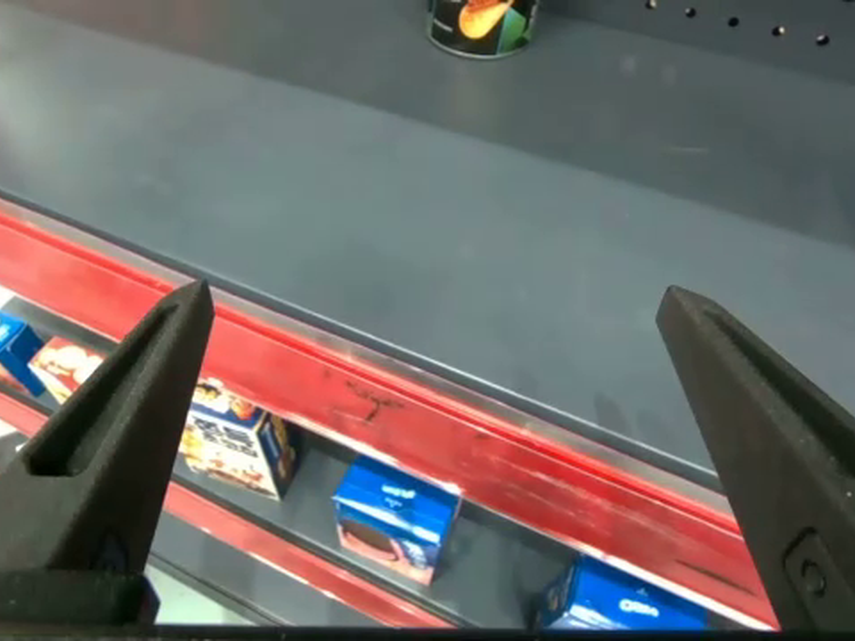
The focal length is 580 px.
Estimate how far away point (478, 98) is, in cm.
37.0
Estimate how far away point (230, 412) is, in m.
0.484
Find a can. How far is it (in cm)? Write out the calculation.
Location: (478, 27)
Edges: (430, 29), (531, 29)
Size in the image = 531 - 430 = 101 px
Real size ≈ 6.9 cm
Depth = focal length × real size / size in the image = 580 × 6.9 / 101 = 39.6 cm
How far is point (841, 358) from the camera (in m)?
0.281
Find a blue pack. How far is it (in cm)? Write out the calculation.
Location: (394, 508)
Edges: (336, 495), (444, 541)
Size in the image = √((444 - 336)² + (541 - 495)²) = 117 px
Real size ≈ 9.2 cm
Depth = focal length × real size / size in the image = 580 × 9.2 / 117 = 45.6 cm
